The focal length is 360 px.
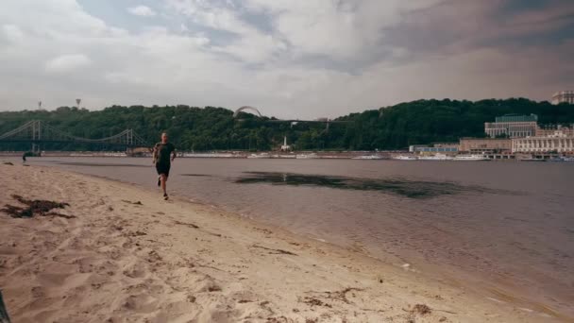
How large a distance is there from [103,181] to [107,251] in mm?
18712

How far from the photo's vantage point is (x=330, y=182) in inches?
1235

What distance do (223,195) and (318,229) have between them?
936 centimetres

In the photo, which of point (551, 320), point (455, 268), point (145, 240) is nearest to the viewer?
point (551, 320)

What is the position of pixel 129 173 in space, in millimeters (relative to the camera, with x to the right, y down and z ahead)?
(-17249, 1295, 39875)

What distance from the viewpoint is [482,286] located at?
247 inches

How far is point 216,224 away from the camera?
9.43 m

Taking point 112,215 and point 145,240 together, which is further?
point 112,215

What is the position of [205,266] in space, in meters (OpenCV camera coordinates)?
(-1.11, 1.43, 4.95)

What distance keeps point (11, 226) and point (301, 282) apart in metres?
4.49

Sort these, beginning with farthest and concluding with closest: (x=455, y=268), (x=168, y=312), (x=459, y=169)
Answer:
(x=459, y=169)
(x=455, y=268)
(x=168, y=312)

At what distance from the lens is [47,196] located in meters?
9.51

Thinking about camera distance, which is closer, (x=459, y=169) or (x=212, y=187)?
(x=212, y=187)

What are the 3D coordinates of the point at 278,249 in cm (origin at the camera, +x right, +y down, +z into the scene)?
(-15, 170, 701)

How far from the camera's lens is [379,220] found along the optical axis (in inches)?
505

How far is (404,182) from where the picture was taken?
107ft

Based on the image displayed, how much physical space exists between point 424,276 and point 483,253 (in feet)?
9.91

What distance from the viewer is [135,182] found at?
2641 centimetres

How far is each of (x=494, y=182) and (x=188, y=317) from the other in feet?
128

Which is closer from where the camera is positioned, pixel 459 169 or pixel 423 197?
pixel 423 197

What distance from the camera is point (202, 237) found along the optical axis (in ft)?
23.1

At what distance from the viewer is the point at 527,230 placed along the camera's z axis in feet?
38.7

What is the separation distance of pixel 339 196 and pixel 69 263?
16972 millimetres
